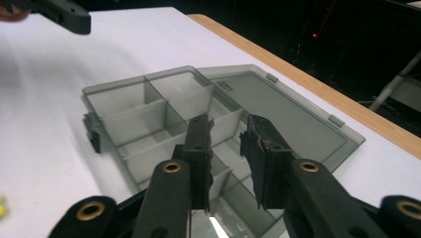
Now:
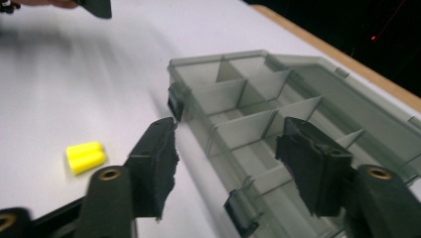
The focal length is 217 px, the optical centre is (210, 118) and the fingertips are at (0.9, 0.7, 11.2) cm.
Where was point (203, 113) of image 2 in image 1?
[113, 144]
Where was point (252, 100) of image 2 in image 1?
[175, 120]
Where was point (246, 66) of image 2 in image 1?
[172, 84]
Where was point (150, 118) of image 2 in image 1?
[67, 152]
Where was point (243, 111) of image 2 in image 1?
[171, 131]
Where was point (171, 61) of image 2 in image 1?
[84, 90]
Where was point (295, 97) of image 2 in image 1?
[224, 110]
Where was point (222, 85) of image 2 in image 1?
[142, 109]
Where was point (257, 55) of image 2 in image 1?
[184, 71]
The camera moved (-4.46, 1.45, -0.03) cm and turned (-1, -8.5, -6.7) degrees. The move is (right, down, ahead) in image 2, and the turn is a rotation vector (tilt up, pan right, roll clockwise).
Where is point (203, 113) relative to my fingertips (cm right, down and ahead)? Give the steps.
Same point in image 1: (113, 144)
Lens distortion: small
Without the rotation = (113, 144) rotated by (1, 8.5, 6.7) degrees = (148, 130)
Shift in x = 148 - 203 = -55 px
Pixels from centre = 148 - 210 = -62 px
Depth = (focal length * move right - pixels from centre * move ahead) / shift = (217 * (-4.46) - (-62) * (-0.03)) / (-55) = (-967.82 - 1.86) / (-55) = -969.68 / (-55) = 17.6 cm
Right of the camera = (x - centre x) * depth / focal length = (203 - 210) * 17.6 / 217 = -0.6 cm
Down from the camera = (y - centre y) * depth / focal length = (113 - 118) * 17.6 / 217 = -0.4 cm
Offset = (right, down, depth) - fingertips = (-0.6, -0.4, 17.6) - (0.9, 0.7, 11.2) = (-1.5, -1.1, 6.4) cm
Between the fingers? no
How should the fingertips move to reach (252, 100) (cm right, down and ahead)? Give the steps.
Same point in image 1: (175, 120)
Lens distortion: small
Without the rotation = (175, 120) rotated by (1, 8.5, 6.7) degrees = (208, 114)
Shift in x = 208 - 252 = -44 px
Pixels from centre = 208 - 210 = -2 px
Depth = (focal length * move right - pixels from centre * move ahead) / shift = (217 * (-4.46) - (-2) * (-0.03)) / (-44) = (-967.82 - 0.06) / (-44) = -967.88 / (-44) = 22.0 cm
Right of the camera = (x - centre x) * depth / focal length = (252 - 210) * 22.0 / 217 = 4.3 cm
Down from the camera = (y - centre y) * depth / focal length = (100 - 118) * 22.0 / 217 = -1.8 cm
Offset = (right, down, depth) - fingertips = (4.3, -1.8, 22.0) - (0.9, 0.7, 11.2) = (3.4, -2.5, 10.8) cm
Between the fingers? no
